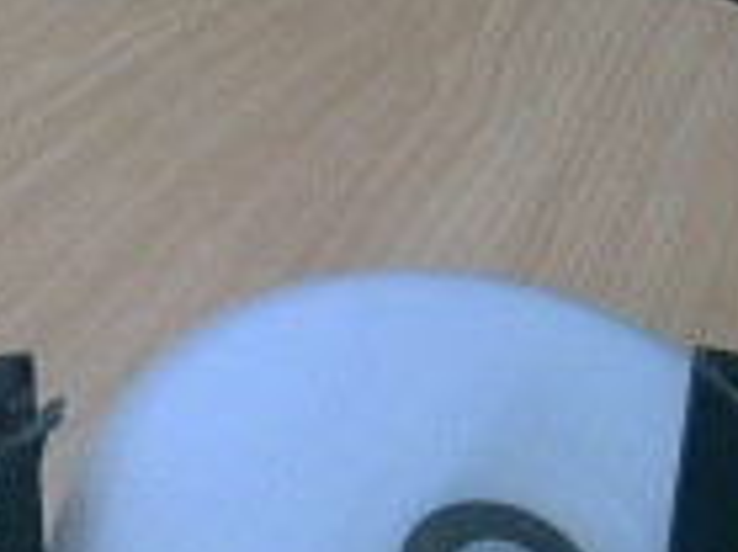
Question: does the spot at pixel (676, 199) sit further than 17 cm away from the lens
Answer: Yes

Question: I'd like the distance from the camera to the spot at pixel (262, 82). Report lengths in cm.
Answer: It's roughly 35.4 cm from the lens.

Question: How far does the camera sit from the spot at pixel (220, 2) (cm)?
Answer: Roughly 38.0 cm.

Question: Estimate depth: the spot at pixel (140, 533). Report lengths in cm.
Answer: 9.1 cm.

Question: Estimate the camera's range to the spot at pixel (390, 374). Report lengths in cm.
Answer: Roughly 12.8 cm.

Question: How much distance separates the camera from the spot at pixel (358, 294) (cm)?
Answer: Approximately 13.6 cm.

